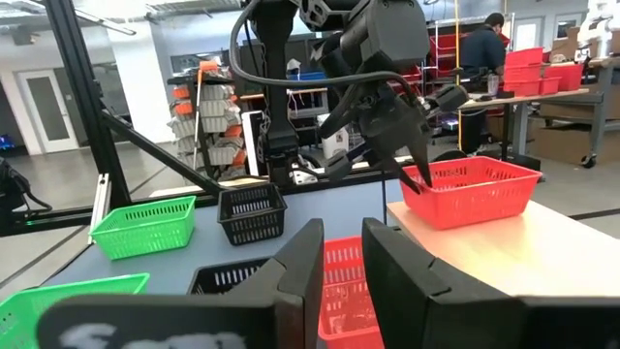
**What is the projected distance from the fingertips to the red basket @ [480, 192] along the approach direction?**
~0.255 m

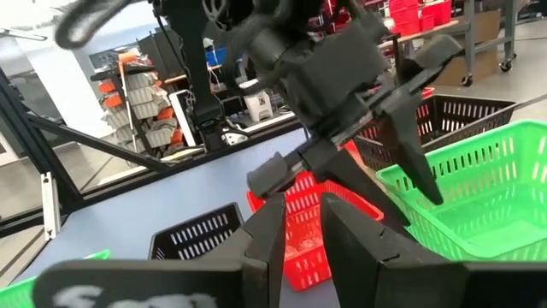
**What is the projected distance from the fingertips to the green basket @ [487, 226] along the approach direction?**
~0.115 m

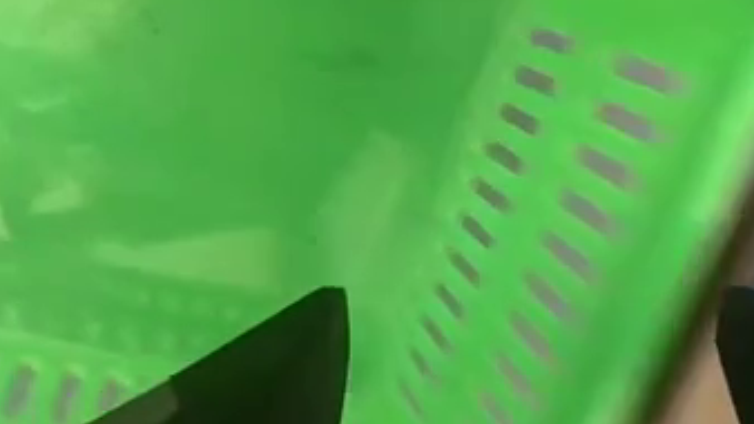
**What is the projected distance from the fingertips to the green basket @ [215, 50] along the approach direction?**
~0.030 m

